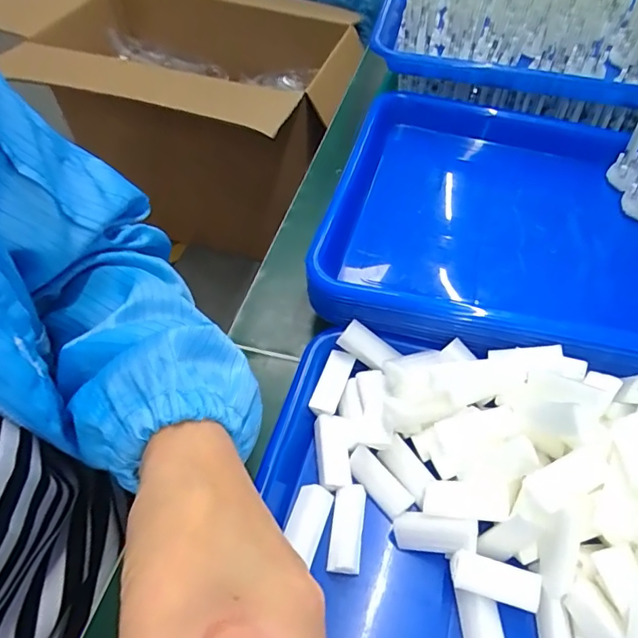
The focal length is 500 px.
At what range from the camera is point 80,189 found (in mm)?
284

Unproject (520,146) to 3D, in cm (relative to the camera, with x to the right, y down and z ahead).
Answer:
(19.1, -16.3, 44.8)

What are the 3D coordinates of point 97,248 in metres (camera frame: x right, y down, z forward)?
(-0.127, -0.041, 0.306)

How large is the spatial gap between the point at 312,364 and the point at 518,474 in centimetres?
14.7

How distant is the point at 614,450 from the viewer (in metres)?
0.253

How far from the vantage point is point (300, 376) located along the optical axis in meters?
0.339

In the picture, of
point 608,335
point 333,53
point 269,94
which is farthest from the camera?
point 333,53

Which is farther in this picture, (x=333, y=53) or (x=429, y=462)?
(x=333, y=53)

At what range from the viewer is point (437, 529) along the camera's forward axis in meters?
0.267

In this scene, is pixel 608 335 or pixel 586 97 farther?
pixel 586 97

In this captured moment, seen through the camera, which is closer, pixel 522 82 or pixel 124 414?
pixel 124 414

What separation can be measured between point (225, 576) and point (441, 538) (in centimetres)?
13.2

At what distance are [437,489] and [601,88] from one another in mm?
387

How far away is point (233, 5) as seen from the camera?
1.309 metres

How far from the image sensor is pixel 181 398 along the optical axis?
8.99 inches

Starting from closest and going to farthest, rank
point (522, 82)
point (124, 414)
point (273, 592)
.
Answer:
point (273, 592)
point (124, 414)
point (522, 82)

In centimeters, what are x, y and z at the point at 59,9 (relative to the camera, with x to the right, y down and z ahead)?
(-64.5, -78.0, 133.4)

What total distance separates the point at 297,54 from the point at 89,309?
49.11 inches

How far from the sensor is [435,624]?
26.0 cm

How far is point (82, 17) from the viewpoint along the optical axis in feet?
4.368

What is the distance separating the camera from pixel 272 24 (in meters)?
1.302

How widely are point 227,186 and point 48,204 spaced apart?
36.22 inches

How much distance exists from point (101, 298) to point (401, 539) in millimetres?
217
